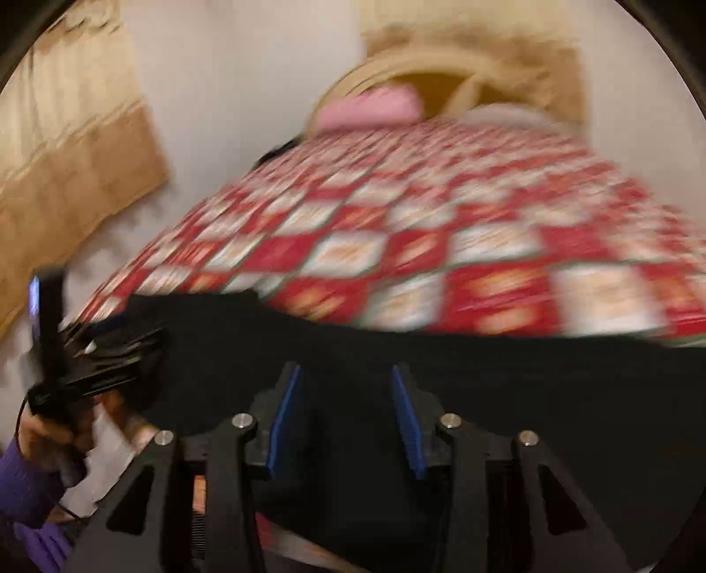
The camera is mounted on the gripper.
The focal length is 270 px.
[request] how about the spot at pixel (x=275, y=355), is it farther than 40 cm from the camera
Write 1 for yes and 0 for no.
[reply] 0
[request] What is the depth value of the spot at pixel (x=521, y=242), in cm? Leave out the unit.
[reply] 21.6
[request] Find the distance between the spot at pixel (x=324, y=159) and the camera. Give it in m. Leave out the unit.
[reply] 0.653
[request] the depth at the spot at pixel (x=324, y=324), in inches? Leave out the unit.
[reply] 7.8
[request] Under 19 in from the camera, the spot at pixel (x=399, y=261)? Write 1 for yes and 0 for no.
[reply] 1
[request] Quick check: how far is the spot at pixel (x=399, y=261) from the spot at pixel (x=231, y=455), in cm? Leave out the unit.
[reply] 21.7
